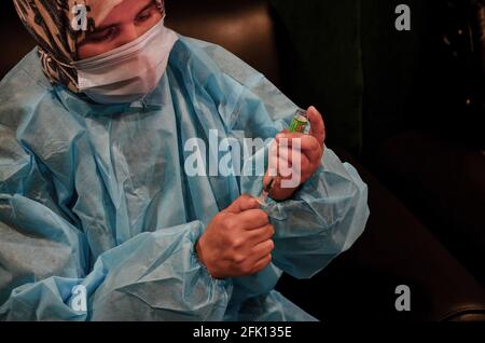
**Question:** From the camera, how far is the white surgical mask?
**Answer:** 1085 mm.

